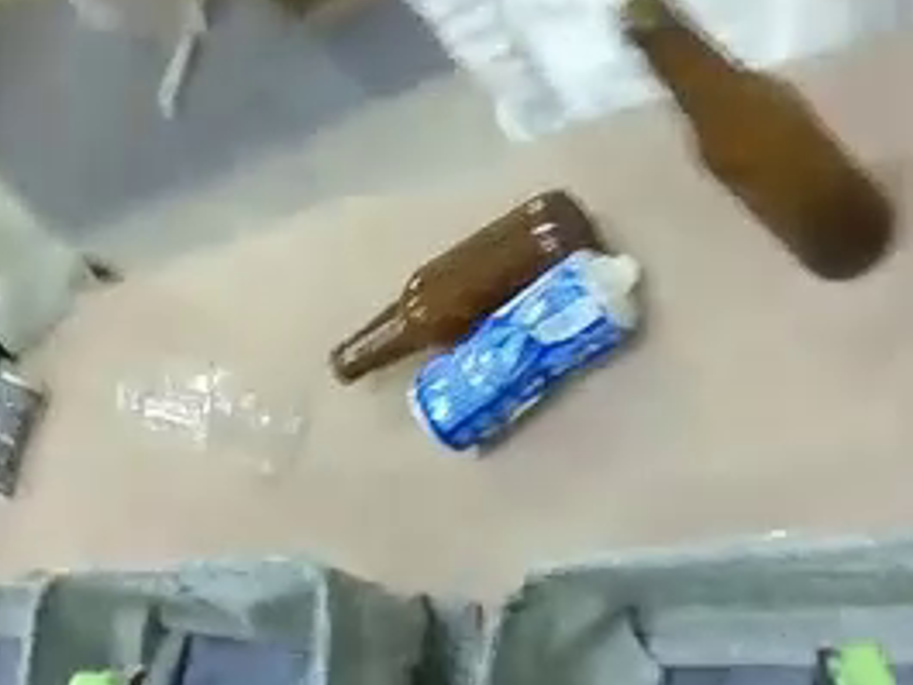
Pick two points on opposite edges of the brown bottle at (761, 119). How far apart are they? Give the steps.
Actual size ≈ 5.3 cm
Opposite edges: (709, 172), (794, 86)
Size in pixels = √((794 − 709)² + (172 − 86)²) = 121 px
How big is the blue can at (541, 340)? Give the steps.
Actual size ≈ 14.5 cm
Opposite edges: (425, 428), (637, 268)
Size in pixels = √((637 − 425)² + (428 − 268)²) = 266 px
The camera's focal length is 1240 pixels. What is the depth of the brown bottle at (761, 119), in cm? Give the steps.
Depth = focal length × actual size / size in pixels = 1240 × 5.3 / 121 = 54.3 cm
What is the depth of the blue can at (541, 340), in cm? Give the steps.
Depth = focal length × actual size / size in pixels = 1240 × 14.5 / 266 = 67.6 cm
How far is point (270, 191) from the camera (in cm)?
272.4
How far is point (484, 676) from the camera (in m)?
0.521
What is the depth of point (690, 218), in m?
0.677
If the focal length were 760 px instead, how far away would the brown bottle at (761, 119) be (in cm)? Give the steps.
Depth = focal length × actual size / size in pixels = 760 × 5.3 / 121 = 33.3 cm
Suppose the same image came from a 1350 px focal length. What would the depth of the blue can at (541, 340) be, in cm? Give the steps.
Depth = focal length × actual size / size in pixels = 1350 × 14.5 / 266 = 73.6 cm
